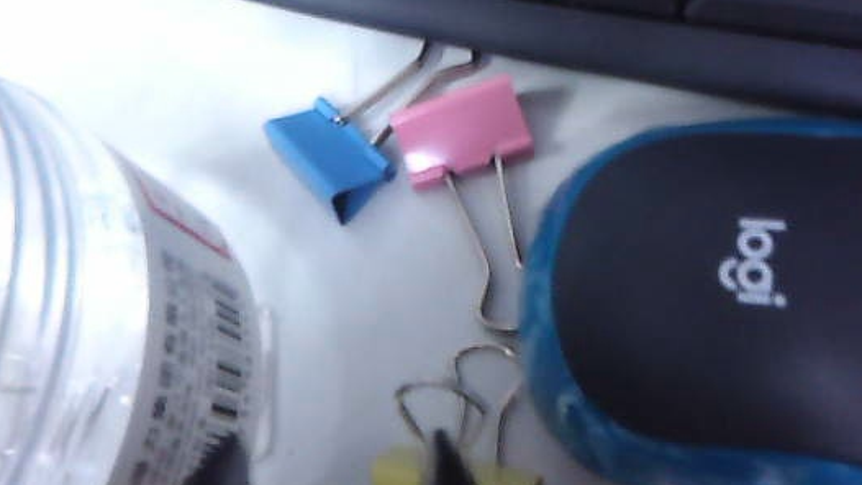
If the pink clip @ <456, 133> were moved halfway toward the blue binder clip @ <322, 141>, would it then be right of the blue binder clip @ <322, 141> in the camera's view?
1) no 2) yes
2) yes
Working rightmost-first in the camera view, which should be grasped before the other, the blue binder clip @ <322, 141> or the pink clip @ <456, 133>?
1) the blue binder clip 2) the pink clip
2) the pink clip
